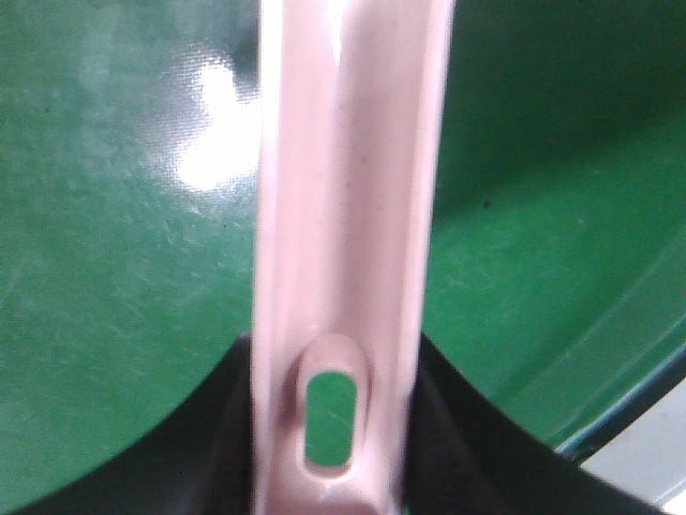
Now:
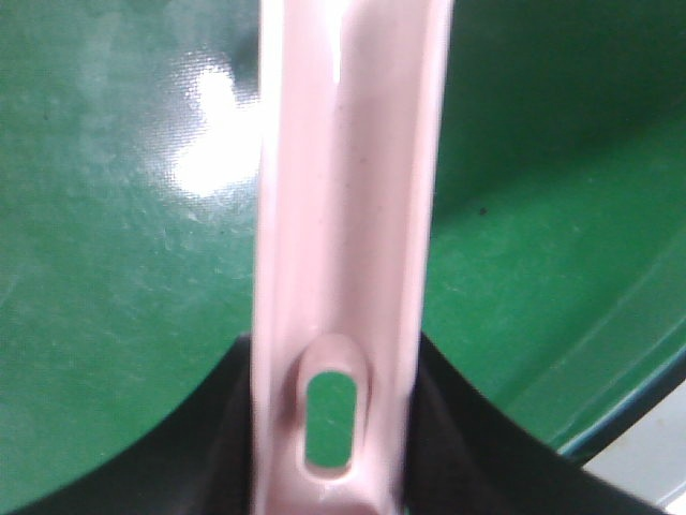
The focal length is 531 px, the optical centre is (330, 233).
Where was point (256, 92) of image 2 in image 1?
[257, 86]
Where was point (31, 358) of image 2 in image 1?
[34, 352]
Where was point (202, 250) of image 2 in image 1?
[204, 244]
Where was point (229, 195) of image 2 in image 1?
[232, 189]
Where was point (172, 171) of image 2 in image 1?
[174, 164]
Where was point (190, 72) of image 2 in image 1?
[192, 64]
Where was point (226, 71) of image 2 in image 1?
[228, 63]
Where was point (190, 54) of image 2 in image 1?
[192, 45]
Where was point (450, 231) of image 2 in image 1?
[454, 224]
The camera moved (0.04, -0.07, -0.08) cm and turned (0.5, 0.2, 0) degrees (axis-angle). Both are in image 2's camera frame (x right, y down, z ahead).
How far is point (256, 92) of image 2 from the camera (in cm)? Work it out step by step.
Match in image 1: (257, 86)
Lens distortion: small
With the camera's turn undone = (257, 86) rotated by (-0.5, -0.2, 0) degrees = (255, 91)
Shift in x = 255 - 256 = -1 px, too small to triangulate
Depth by eye ~ 16.2 cm
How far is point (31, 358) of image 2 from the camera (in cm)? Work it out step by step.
Match in image 1: (34, 352)
Lens distortion: small
With the camera's turn undone = (34, 352) rotated by (-0.5, -0.2, 0) degrees = (31, 357)
Shift in y = 357 - 358 = -1 px, too small to triangulate
Depth by eye ~ 22.1 cm
